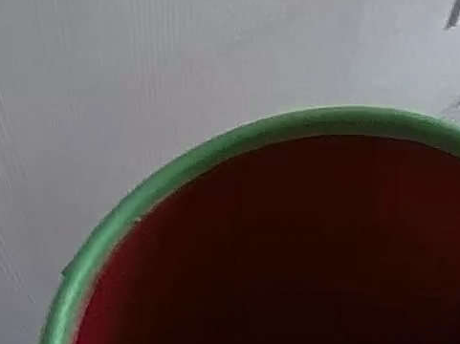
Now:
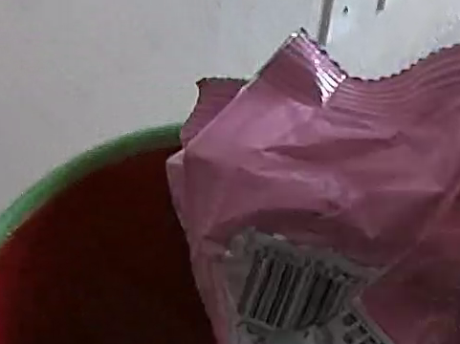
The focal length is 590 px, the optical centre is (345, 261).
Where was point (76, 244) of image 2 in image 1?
[215, 235]
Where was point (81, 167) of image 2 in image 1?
[240, 145]
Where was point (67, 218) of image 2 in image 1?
[211, 204]
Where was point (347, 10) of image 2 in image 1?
out of view
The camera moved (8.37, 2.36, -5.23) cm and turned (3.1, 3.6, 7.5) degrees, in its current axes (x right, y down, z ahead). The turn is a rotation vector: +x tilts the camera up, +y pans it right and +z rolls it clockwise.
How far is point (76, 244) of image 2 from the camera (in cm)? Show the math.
Same point in image 1: (215, 235)
Lens distortion: too large to triangulate
Depth by eye: about 34.3 cm
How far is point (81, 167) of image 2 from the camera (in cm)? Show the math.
Same point in image 1: (240, 145)
Lens distortion: too large to triangulate
Depth by eye: about 31.9 cm
